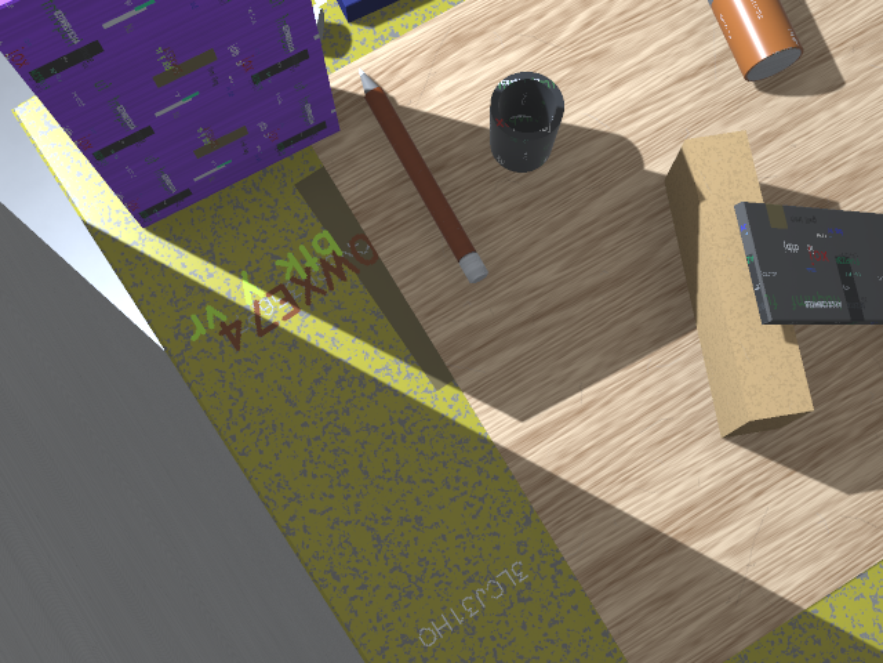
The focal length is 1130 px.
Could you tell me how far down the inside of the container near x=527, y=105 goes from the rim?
40 mm
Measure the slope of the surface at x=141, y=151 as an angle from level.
90°
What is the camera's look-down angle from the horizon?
76°
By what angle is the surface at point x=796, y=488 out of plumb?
90°
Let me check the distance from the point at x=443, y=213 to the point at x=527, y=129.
66 mm
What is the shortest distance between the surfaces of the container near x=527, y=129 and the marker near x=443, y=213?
34 mm
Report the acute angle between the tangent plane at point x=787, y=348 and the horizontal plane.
0°
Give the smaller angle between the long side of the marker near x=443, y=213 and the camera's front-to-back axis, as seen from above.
28°
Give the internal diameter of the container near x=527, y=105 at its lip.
29 mm
